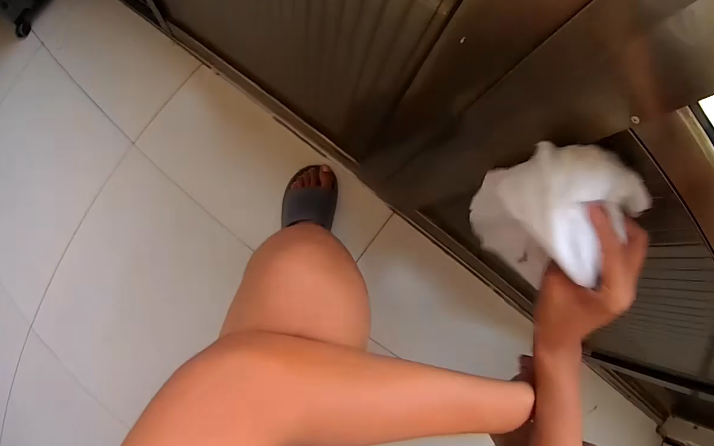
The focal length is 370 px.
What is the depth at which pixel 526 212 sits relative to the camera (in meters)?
0.244

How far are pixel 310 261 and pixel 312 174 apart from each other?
51.5 centimetres

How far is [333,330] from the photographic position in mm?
246

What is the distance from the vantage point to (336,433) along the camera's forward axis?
0.198 m

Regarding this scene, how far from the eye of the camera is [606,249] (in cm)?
23.5

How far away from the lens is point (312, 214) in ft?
2.480

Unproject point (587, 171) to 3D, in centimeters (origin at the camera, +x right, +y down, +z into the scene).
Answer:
(16.3, -3.7, 22.4)

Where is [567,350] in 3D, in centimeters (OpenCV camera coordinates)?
(18.7, 11.6, 27.8)

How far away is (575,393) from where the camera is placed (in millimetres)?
275

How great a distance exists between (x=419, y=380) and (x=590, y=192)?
0.591 ft

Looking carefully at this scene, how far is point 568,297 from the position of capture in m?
0.265

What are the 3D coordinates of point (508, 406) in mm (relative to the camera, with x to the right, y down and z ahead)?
(131, 163, 277)

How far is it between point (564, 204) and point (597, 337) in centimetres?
71.6

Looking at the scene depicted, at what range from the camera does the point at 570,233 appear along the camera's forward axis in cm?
23.4

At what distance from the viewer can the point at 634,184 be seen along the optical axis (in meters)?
0.224

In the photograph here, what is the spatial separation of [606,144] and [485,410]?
232 millimetres
